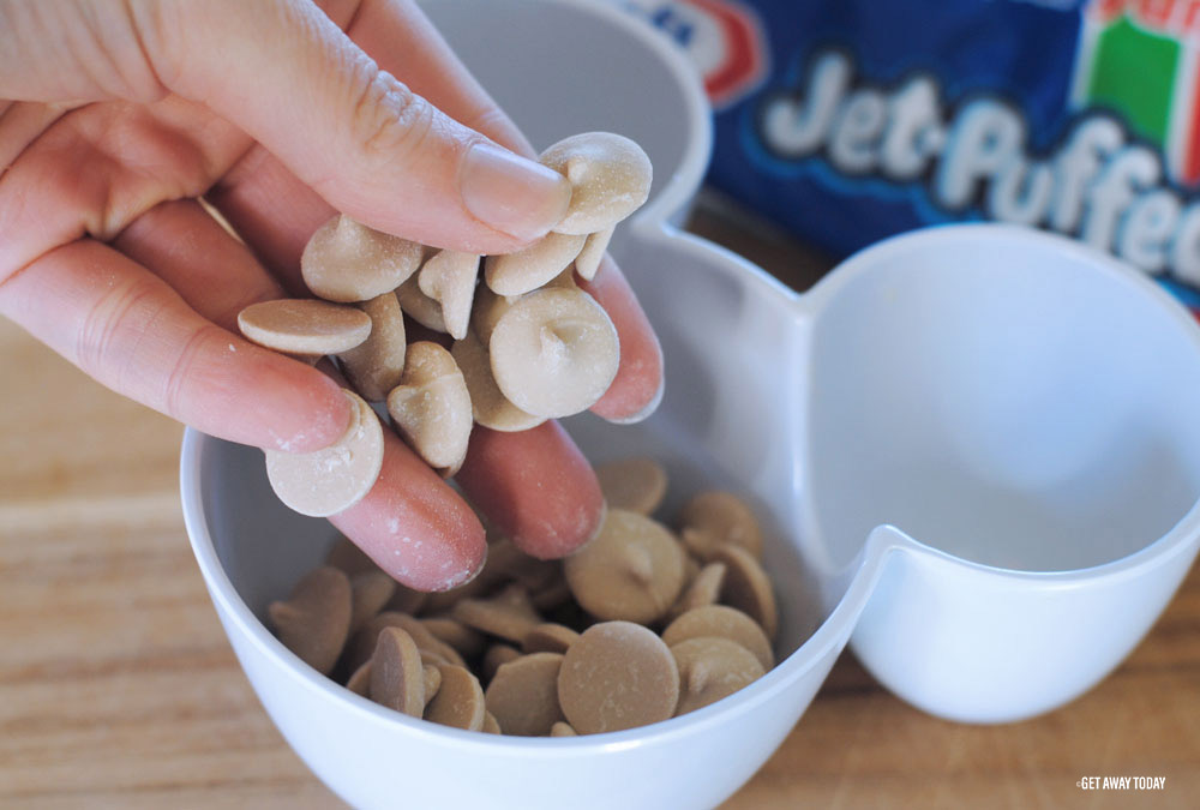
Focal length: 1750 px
Along its longest axis, the butterscotch chip at column 304, row 325 measures 0.02 m.
